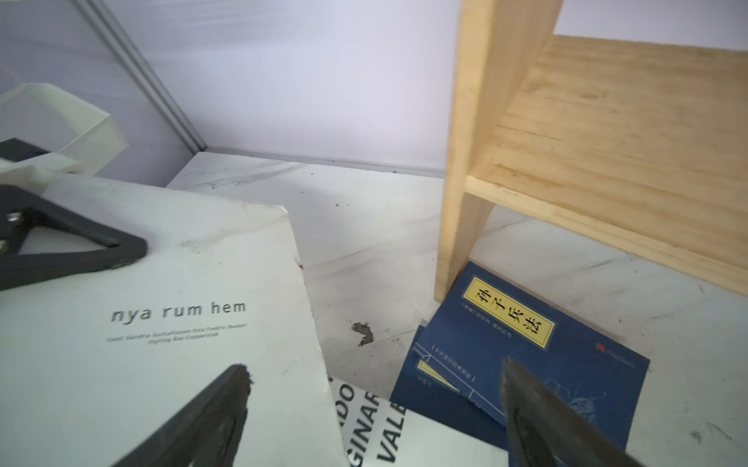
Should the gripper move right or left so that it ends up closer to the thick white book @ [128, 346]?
left
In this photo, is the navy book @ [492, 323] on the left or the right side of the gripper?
right
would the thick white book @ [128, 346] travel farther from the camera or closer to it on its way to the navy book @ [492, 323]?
farther
